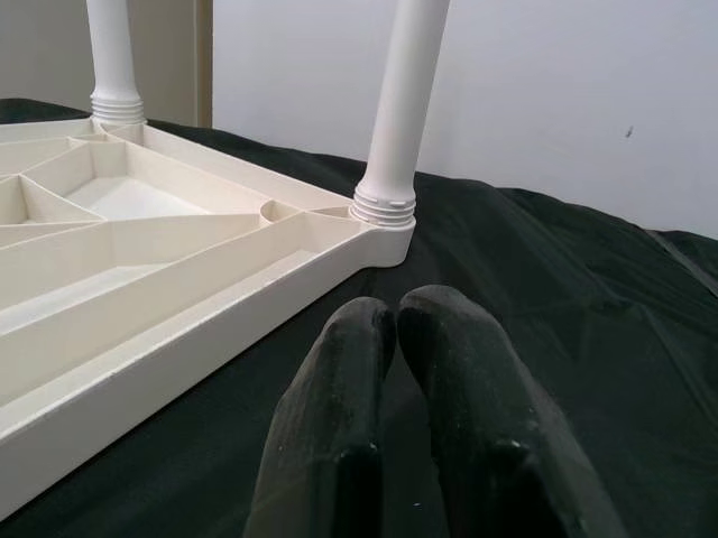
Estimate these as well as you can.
[request] Which one's further back, the point at <435, 437> or the point at <698, 109>?
[reply] point at <698, 109>
[request] Which one's further back, the point at <607, 141> or the point at <55, 240>?
[reply] point at <607, 141>
[request] Which one's further back, the point at <396, 209> or the point at <190, 365>?
[reply] point at <396, 209>
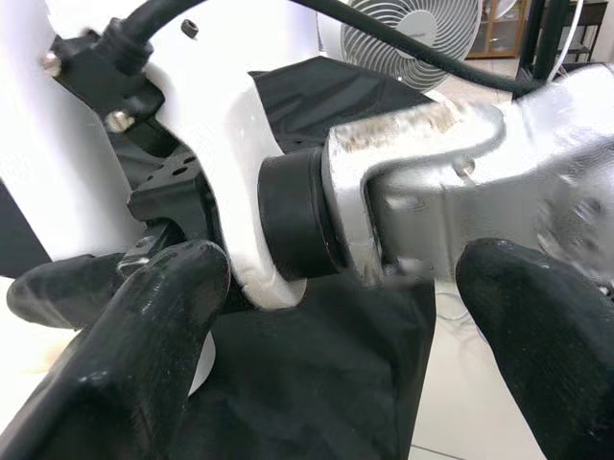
[request] Which one's further back, the point at <577, 162> or the point at <59, 283>?
[reply] point at <59, 283>
[request] Which one's further back, the point at <80, 196> or the point at <556, 339>?
[reply] point at <80, 196>
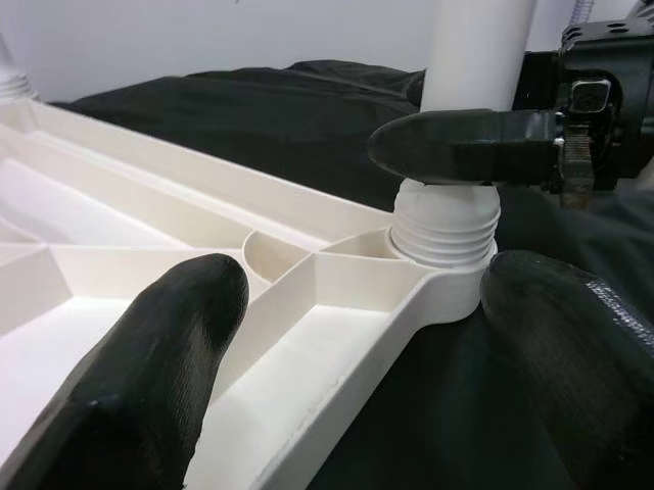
[request] Which one's further back, the point at <466, 274> or the point at <441, 126>?
[reply] point at <466, 274>
[request] Which one's further back, the point at <534, 176> or the point at <302, 319>?
[reply] point at <302, 319>
